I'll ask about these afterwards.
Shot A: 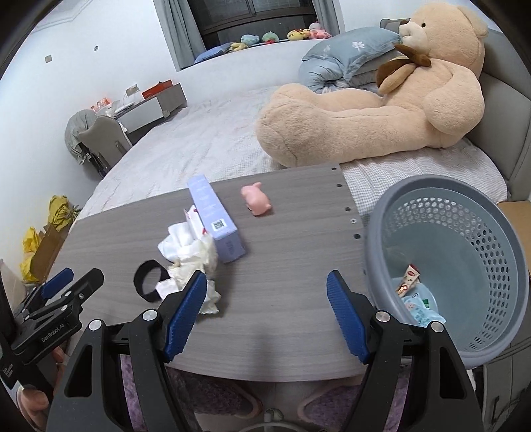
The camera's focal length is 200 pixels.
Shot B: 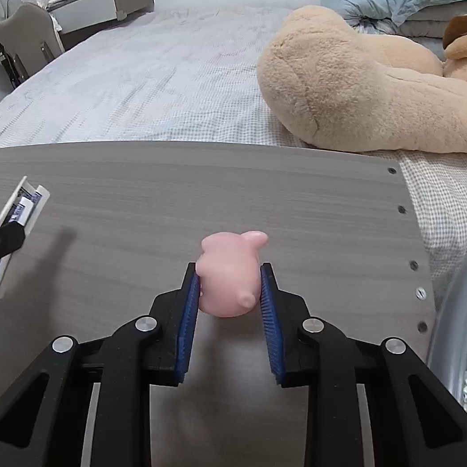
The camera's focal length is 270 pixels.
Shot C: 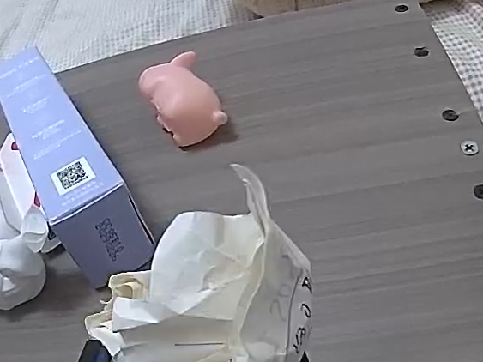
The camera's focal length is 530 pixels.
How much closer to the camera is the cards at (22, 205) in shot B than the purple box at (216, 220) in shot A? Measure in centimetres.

8.4

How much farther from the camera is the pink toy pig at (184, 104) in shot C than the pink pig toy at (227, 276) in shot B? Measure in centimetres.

13.2

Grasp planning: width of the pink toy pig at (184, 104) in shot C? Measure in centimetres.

2.9

